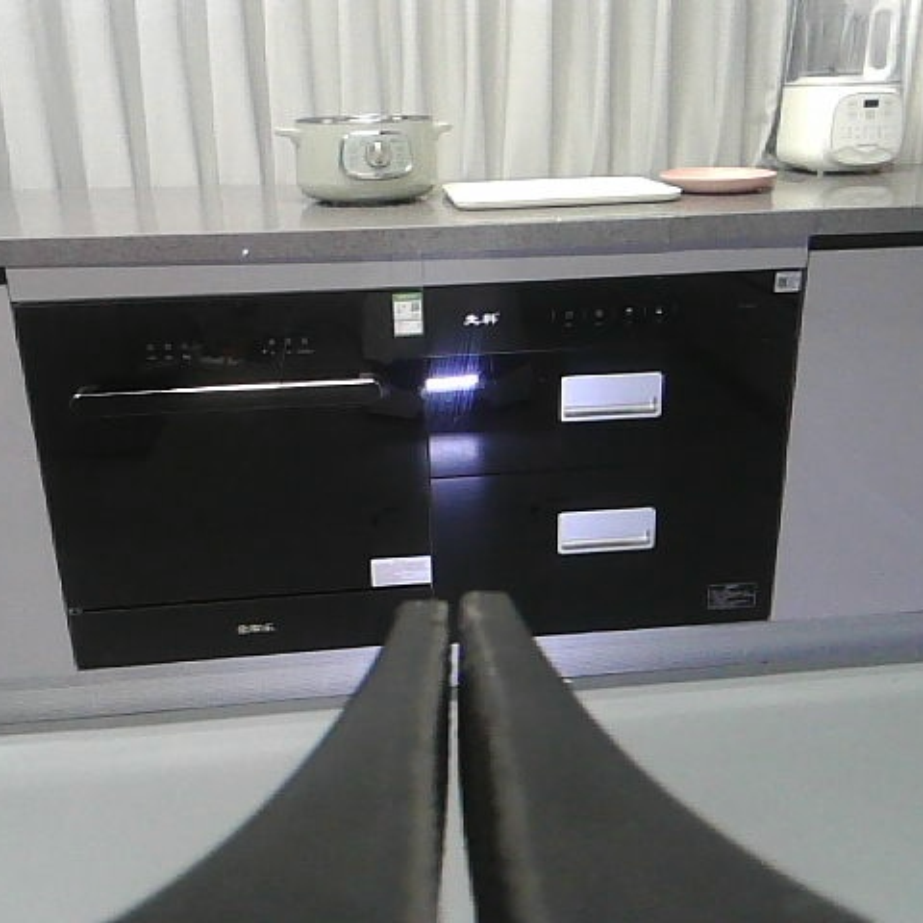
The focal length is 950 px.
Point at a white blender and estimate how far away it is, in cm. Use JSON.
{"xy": [843, 106], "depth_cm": 177.7}
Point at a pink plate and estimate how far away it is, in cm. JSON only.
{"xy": [735, 183], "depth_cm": 172.1}
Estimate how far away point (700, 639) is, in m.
1.72
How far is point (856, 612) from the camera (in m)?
1.71
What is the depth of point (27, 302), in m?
1.35
